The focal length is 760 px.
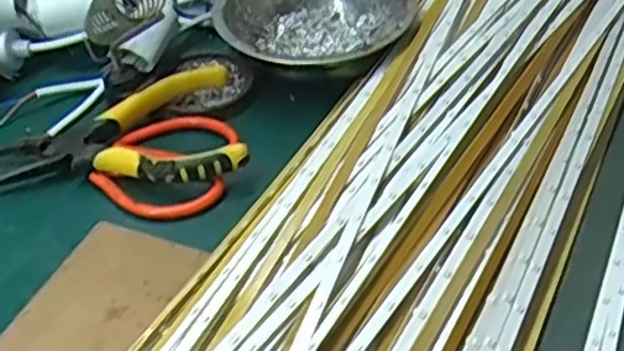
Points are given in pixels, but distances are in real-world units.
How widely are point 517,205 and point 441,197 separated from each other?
0.040m

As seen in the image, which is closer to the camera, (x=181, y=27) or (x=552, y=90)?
(x=552, y=90)

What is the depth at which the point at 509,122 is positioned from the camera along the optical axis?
0.400 meters

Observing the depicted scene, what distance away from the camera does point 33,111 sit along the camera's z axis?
18.75 inches

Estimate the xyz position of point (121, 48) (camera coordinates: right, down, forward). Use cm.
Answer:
(-11.7, -7.8, 47.2)

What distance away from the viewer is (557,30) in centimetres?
44.7

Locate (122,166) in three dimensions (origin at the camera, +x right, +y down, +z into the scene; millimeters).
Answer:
(-102, -5, 417)

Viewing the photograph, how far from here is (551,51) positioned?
442mm

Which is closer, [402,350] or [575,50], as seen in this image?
[402,350]

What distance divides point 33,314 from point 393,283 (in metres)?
0.171

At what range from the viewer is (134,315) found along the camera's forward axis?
14.21 inches

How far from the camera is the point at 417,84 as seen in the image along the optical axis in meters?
0.424

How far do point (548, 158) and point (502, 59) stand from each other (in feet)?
0.217

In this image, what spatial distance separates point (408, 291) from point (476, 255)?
4.2 centimetres

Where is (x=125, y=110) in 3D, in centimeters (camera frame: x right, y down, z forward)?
(-10.9, -3.8, 44.7)

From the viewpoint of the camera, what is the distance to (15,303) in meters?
0.375

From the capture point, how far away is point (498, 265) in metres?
0.353

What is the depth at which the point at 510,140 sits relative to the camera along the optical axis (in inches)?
15.47

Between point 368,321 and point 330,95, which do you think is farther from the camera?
point 330,95

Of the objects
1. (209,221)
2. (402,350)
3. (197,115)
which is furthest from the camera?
(197,115)

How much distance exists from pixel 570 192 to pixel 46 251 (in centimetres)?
26.7

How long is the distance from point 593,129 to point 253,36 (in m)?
0.228

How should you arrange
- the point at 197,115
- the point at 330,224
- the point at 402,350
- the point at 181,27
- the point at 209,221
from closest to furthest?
1. the point at 402,350
2. the point at 330,224
3. the point at 209,221
4. the point at 197,115
5. the point at 181,27
